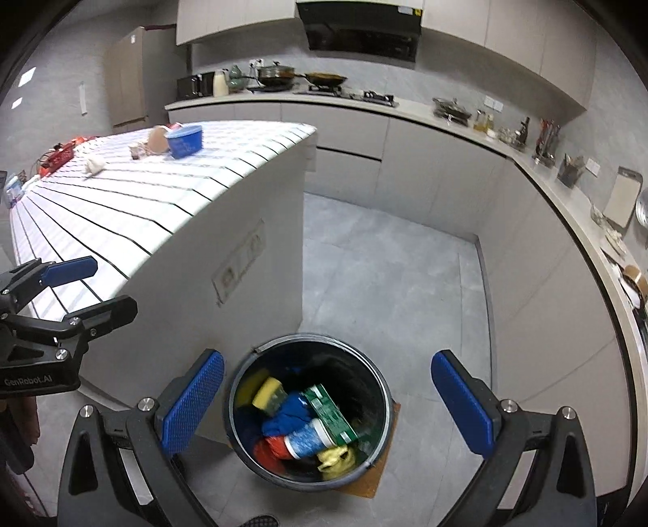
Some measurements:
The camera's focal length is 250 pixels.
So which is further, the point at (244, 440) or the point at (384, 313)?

The point at (384, 313).

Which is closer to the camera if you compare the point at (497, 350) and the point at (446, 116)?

The point at (497, 350).

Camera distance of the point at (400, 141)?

138 centimetres.

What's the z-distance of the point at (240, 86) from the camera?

165 centimetres.

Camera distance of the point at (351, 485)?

40 centimetres.

